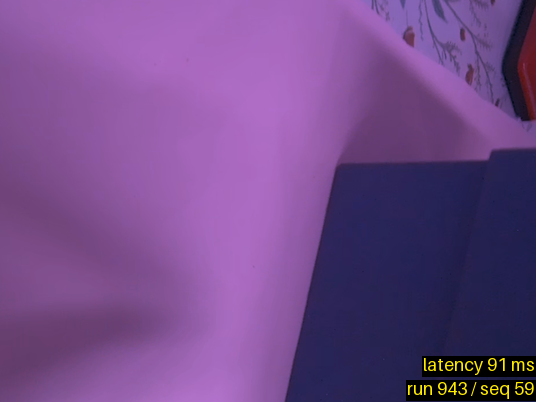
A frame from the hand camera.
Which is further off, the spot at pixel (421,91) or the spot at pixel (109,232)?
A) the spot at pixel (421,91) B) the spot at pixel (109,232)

A) the spot at pixel (421,91)

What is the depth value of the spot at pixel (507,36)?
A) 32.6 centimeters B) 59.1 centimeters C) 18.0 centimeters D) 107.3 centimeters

A) 32.6 centimeters

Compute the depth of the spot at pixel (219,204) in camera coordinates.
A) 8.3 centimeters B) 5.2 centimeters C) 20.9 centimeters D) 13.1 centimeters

D) 13.1 centimeters

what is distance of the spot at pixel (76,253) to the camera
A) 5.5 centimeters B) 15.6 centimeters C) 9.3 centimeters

C) 9.3 centimeters

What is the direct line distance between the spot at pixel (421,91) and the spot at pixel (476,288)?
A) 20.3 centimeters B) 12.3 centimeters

B) 12.3 centimeters

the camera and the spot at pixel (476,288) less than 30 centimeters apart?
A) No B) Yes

B) Yes

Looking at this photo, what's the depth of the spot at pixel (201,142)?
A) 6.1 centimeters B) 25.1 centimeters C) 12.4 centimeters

C) 12.4 centimeters

